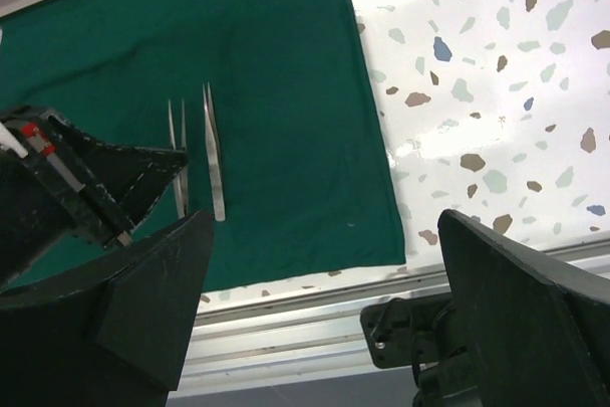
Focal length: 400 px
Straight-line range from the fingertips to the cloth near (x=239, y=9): 25.0cm.
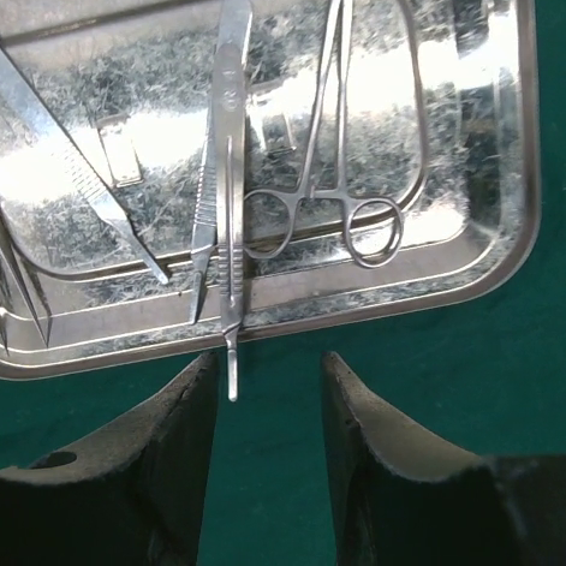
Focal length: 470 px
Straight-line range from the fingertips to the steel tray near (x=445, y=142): 10.8cm.
